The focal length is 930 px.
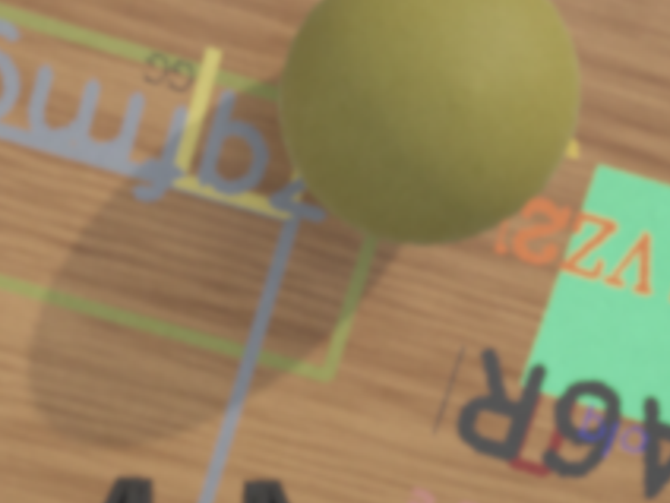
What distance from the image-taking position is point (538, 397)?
6.76 inches

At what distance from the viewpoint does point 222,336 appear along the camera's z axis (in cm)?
16.3

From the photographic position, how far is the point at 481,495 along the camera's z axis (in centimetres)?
17.3

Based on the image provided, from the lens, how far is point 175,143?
0.517 feet

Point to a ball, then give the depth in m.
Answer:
(428, 96), 0.119 m

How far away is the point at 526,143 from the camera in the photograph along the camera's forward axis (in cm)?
12.5
